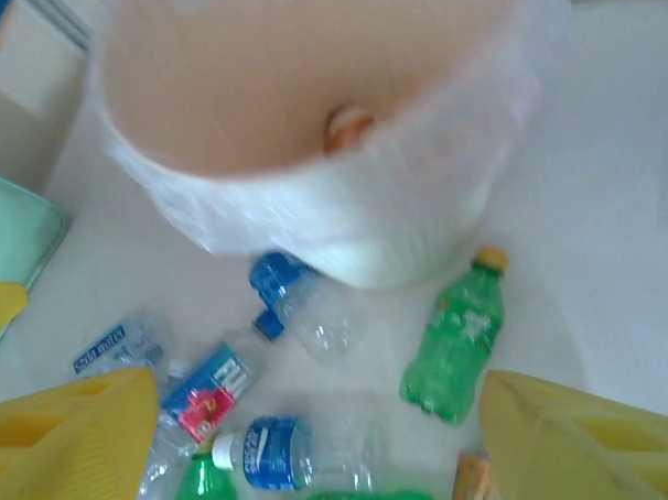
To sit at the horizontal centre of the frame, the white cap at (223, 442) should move right.
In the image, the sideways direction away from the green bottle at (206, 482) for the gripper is right.
